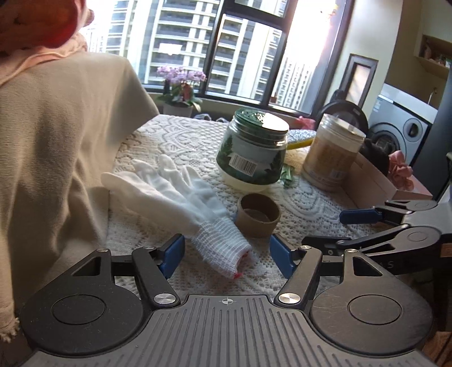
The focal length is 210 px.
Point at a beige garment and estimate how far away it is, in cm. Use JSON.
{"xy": [56, 158], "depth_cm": 10.7}
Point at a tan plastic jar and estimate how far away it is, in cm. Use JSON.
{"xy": [330, 155], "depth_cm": 27.7}
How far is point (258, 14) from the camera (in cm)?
157.4
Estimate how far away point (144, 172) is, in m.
0.21
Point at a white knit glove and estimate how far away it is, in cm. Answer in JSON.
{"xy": [181, 203], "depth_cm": 17.0}
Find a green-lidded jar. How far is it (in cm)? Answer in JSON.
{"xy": [254, 150], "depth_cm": 21.9}
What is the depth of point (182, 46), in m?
1.80
